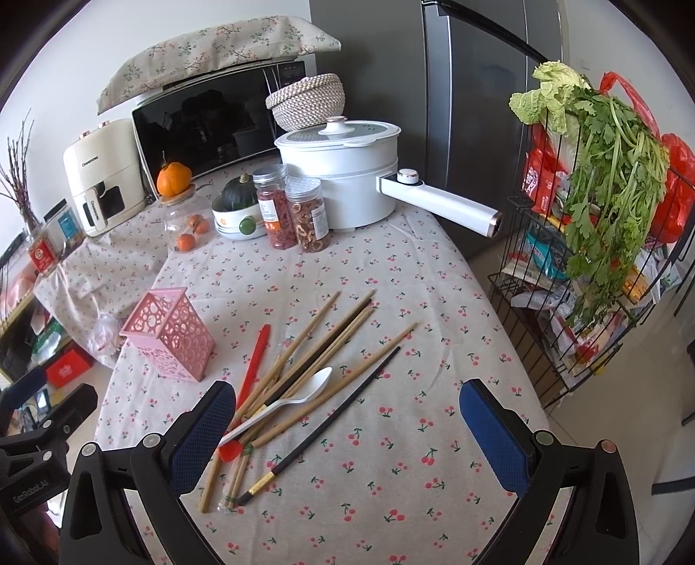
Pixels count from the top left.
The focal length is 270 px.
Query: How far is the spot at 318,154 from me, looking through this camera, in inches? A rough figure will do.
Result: 15
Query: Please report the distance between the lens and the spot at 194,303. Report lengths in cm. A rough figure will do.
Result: 39
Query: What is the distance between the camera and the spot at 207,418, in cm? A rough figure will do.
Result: 8
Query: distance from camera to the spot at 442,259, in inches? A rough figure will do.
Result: 16
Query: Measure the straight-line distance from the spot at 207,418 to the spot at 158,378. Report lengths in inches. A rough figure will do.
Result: 12
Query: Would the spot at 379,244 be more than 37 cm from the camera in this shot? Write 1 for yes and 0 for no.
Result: 1
